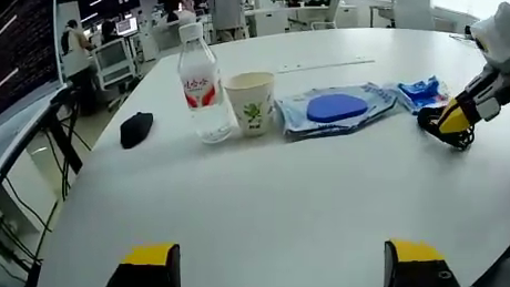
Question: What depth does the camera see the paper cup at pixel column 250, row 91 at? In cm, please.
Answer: 30.2 cm

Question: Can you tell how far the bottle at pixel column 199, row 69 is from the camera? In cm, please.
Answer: 27.9 cm

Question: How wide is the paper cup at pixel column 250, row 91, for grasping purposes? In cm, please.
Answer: 5.6 cm

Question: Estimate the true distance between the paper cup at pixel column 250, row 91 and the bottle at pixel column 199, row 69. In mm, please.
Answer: 74 mm

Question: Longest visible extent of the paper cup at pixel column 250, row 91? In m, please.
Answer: 0.095 m

